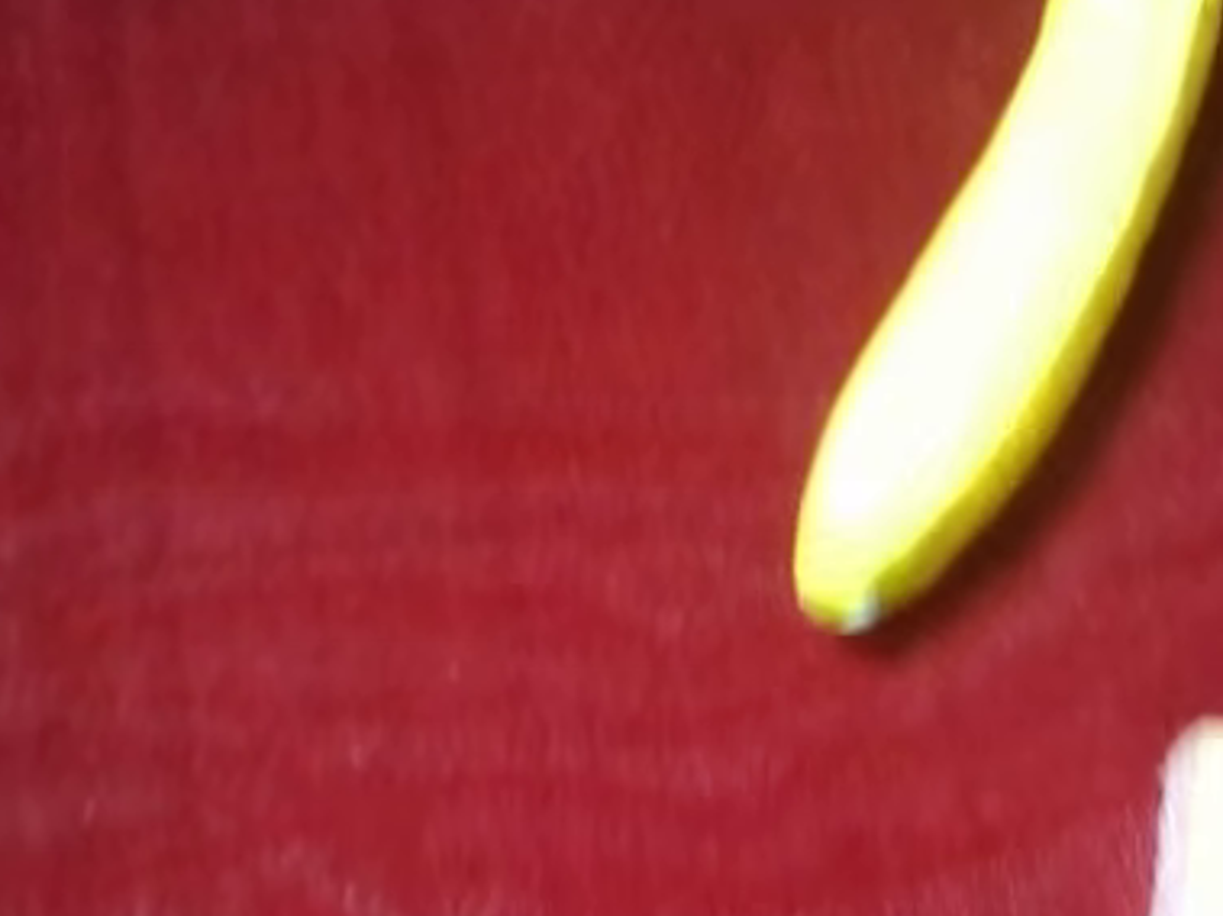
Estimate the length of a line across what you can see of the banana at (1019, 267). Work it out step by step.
Actual size ≈ 3.2 cm
Opposite edges: (937, 233), (1119, 309)
Size in the image = √((1119 − 937)² + (309 − 233)²) = 197 px
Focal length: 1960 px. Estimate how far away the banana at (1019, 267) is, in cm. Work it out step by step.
Distance = focal length × actual size ÷ size in the image = 1960 × 3.2 ÷ 197 = 31.8 cm
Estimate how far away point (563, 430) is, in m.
0.345
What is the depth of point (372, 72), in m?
0.362
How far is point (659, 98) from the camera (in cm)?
35.8
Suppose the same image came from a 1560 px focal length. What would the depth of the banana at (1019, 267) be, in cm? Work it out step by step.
Distance = focal length × actual size ÷ size in the image = 1560 × 3.2 ÷ 197 = 25.3 cm
